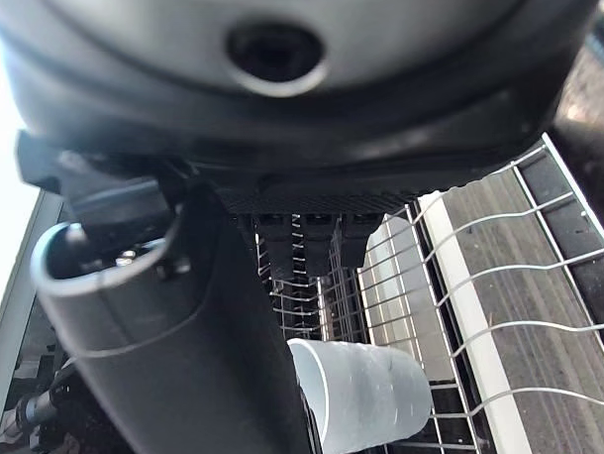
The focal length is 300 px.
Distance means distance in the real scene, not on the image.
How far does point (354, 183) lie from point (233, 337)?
4.0 centimetres

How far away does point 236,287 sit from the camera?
61 mm

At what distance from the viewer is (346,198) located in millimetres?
75

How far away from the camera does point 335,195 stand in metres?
0.072

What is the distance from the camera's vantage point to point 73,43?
0.040m

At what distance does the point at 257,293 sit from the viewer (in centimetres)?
6.8

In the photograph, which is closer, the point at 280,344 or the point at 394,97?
the point at 394,97

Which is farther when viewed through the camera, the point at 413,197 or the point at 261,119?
the point at 413,197

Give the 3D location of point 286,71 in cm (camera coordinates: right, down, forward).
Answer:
(-0.2, -2.3, 4.5)

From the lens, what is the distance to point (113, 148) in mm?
51

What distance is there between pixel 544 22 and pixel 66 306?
3.22 inches

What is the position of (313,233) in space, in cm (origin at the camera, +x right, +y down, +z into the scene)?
(0.5, 0.3, 12.4)

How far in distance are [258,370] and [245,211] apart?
0.138 ft

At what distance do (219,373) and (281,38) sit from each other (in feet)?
0.191

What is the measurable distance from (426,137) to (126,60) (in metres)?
0.047

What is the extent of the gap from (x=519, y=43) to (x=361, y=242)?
0.301 feet

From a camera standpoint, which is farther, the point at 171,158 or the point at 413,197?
the point at 413,197

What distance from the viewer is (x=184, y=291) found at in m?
0.051

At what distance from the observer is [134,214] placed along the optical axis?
5.2 centimetres

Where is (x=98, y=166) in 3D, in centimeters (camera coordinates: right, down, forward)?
(-3.5, -1.0, 5.1)

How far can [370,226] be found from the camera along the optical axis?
0.117 m
